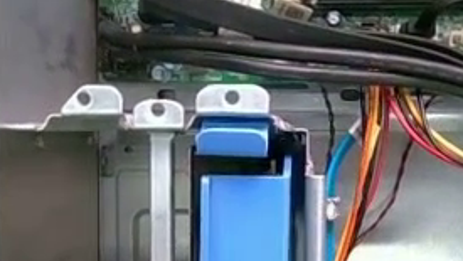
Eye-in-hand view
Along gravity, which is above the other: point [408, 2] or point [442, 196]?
Point [408, 2] is higher.
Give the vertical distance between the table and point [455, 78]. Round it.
Its height is 8 cm.
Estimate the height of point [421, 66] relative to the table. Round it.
Its height is 8 cm.
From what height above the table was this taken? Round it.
The camera is at 32 cm.
